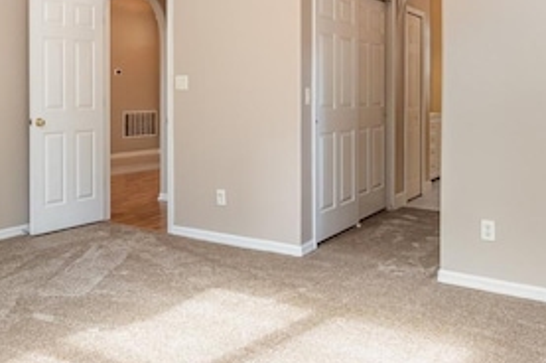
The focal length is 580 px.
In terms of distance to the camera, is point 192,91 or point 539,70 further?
point 192,91

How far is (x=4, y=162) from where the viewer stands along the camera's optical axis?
442cm

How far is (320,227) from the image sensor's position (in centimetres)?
460

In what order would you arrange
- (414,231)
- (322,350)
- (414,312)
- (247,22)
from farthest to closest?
(414,231), (247,22), (414,312), (322,350)

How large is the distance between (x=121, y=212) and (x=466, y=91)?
3456 mm

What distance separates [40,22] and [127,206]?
7.34 feet

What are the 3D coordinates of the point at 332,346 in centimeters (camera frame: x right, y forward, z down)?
(25, 280, 74)

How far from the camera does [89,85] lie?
16.1 feet

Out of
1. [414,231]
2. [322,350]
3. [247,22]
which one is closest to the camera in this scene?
[322,350]

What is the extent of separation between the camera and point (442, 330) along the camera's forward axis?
305 centimetres

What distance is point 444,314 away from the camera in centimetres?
326

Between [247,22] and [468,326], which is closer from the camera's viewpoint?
[468,326]

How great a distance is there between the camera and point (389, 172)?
5.98 meters

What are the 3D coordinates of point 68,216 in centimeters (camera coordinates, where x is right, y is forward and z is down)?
(-177, 479, 29)

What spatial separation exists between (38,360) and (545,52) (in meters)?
3.06

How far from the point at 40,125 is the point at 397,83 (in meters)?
3.52

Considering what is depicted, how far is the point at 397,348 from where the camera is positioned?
2.81m

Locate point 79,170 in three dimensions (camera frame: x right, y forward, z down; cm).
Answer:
(-171, 488, -10)

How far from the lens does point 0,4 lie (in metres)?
4.20

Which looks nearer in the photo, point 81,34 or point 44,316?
point 44,316

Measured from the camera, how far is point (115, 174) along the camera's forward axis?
26.2 feet

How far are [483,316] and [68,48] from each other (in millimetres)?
3616

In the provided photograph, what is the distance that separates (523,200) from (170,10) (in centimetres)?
289
